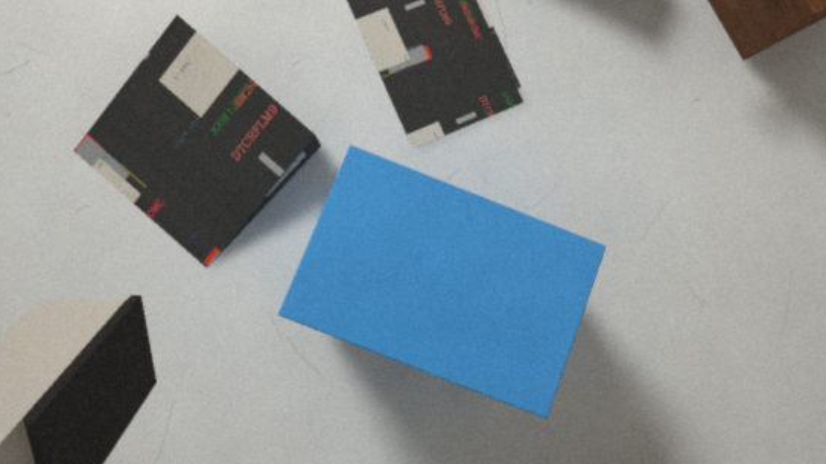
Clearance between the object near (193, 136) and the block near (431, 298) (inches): 0.9
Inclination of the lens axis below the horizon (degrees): 86
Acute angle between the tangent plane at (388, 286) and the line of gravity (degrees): 90
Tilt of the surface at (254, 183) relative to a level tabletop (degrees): 18
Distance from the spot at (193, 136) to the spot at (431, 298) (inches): 5.2
